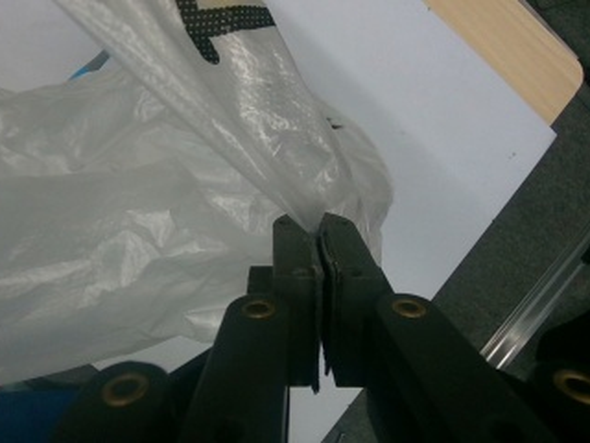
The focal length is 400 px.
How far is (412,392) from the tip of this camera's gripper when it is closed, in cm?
6.0

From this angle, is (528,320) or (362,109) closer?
(362,109)

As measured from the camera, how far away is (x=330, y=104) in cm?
40.9

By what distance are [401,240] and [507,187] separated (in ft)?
0.428

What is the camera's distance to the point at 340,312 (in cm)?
8.0

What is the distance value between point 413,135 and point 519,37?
17.1 cm

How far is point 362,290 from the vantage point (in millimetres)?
78

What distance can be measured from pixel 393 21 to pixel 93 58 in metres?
0.303

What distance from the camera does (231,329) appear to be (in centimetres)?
6.7

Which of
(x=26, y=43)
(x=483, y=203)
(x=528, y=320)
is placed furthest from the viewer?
(x=528, y=320)

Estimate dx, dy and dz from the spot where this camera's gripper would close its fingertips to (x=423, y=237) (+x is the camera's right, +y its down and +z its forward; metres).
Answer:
(0.130, 0.010, 0.312)

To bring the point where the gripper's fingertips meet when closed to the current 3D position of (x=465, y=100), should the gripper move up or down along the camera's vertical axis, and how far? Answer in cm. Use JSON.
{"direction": "up", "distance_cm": 13.4}

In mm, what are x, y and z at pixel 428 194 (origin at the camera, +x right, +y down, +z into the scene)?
(139, -28, 425)

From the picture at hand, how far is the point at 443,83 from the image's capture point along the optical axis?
0.426m

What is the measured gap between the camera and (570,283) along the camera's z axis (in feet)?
3.814

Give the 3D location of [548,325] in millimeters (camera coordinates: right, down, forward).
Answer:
(708, 292, 1149)

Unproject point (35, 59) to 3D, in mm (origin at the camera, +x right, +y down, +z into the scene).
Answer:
(-246, -153, 366)

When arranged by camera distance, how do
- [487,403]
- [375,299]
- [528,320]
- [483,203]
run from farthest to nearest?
[528,320], [483,203], [375,299], [487,403]

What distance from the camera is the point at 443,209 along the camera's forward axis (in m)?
0.428

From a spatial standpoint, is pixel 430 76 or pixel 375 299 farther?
pixel 430 76

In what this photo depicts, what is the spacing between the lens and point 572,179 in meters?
1.167

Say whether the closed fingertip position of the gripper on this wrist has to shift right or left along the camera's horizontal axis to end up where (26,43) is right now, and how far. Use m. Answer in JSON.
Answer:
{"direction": "left", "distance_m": 0.257}

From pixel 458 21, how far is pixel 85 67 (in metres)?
0.389

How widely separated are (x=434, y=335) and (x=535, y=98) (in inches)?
19.16

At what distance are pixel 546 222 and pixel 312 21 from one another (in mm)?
1037

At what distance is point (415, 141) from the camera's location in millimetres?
422

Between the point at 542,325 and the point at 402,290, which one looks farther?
the point at 542,325
